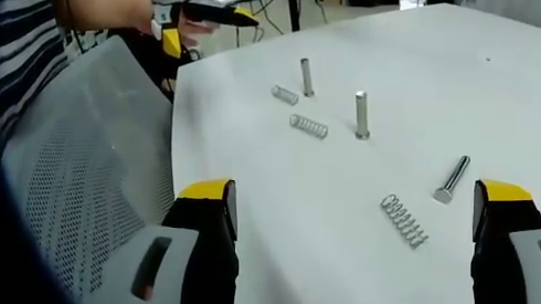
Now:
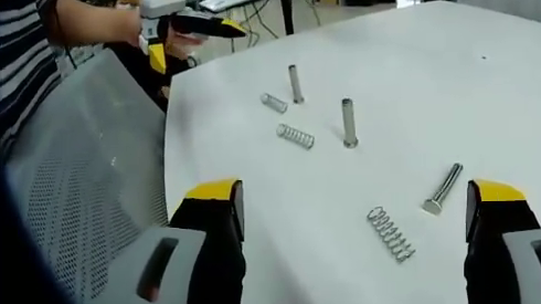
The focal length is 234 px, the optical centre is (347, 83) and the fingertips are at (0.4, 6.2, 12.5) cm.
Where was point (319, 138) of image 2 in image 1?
[332, 129]
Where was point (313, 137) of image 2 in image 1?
[326, 127]
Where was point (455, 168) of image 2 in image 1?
[463, 160]
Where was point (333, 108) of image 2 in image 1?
[345, 102]
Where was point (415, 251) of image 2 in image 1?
[428, 237]
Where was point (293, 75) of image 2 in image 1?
[305, 68]
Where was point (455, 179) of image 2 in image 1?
[463, 169]
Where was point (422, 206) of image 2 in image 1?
[433, 195]
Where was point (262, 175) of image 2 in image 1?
[273, 163]
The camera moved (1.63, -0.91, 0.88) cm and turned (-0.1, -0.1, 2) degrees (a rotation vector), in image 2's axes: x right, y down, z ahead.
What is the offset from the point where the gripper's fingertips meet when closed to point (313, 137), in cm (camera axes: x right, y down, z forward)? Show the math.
Same point in image 1: (326, 127)
Lens distortion: small
Without the rotation = (326, 127) rotated by (0.1, 0.1, -2) degrees = (328, 127)
Parallax in x = 328 - 313 = 15 px
Pixels from centre = 328 - 347 = -19 px
Depth = (focal length · move right - pixels from centre · move ahead) / parallax = (234 · 1.63 - (-19) · 0.88) / 15 = (381.42 - (-16.72)) / 15 = 398.14 / 15 = 26.5 cm
Right of the camera ≈ -4.0 cm
Down from the camera ≈ 6.3 cm
Offset = (right, down, depth) - fingertips = (-4.0, 6.3, 26.5) - (0.4, 6.2, 12.5) = (-4.4, 0.1, 14.0) cm
Is that point where the fingertips would close? no
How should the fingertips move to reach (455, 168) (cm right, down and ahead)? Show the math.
Same point in image 1: (463, 160)
Lens distortion: too large to triangulate
Depth by eye ≈ 20.2 cm
Right of the camera ≈ 10.6 cm
Down from the camera ≈ 8.4 cm
Offset = (right, down, depth) - fingertips = (10.6, 8.4, 20.2) - (0.4, 6.2, 12.5) = (10.2, 2.2, 7.7) cm
Is that point where the fingertips would close? no
